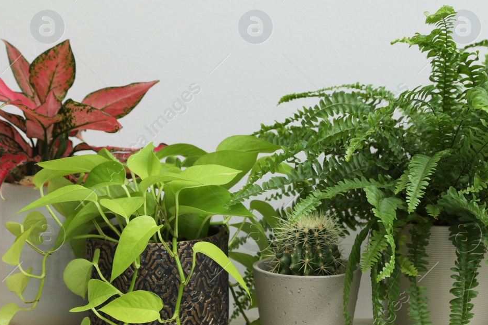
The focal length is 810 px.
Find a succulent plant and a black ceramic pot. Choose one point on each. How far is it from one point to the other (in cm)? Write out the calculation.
Succulent plant: at (307, 247), depth ≈ 95.2 cm
Black ceramic pot: at (165, 286), depth ≈ 91.1 cm
Gap in the image plane ≈ 16.1 cm
Depth gap = 95.2 − 91.1 = 4.1 cm
Total distance = √(gap in the image plane² + depth gap²) = √(16.1² + 4.1²) = 16.6 cm
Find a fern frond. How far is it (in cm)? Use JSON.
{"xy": [463, 292], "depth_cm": 92.4}
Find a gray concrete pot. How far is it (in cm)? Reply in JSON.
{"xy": [303, 316], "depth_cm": 95.2}
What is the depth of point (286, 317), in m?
0.958
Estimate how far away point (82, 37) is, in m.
1.239
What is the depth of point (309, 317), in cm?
95.1
